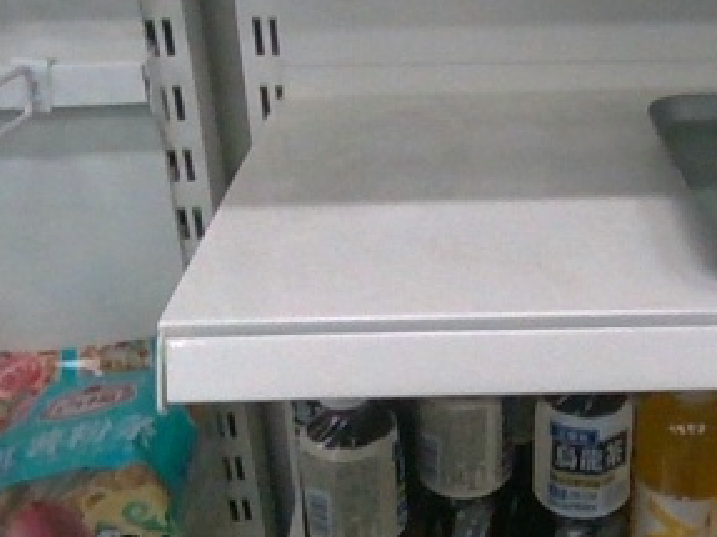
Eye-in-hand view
[request] depth from camera for the spot at (91, 251)
A rough figure will do.
[reply] It's 836mm away.
[request] depth from camera for the spot at (368, 138)
A rough figure will do.
[reply] It's 677mm away.
[request] depth from camera for the spot at (331, 116)
A rough figure will do.
[reply] It's 725mm away.
[request] depth from camera for the spot at (201, 221)
A rough figure will do.
[reply] It's 823mm away.
[request] depth from camera for the spot at (383, 430)
A rough figure will do.
[reply] It's 586mm away.
[request] depth from camera for the spot at (18, 176)
A rough figure will do.
[reply] It's 809mm away.
[request] Tell me the distance between the camera and the spot at (278, 61). A rough figure will do.
[reply] It's roughly 757mm from the lens.
[request] If you stretched a string from the spot at (18, 176) straight to the spot at (91, 251), how long would it be? A rough figure will do.
[reply] Close to 78mm.
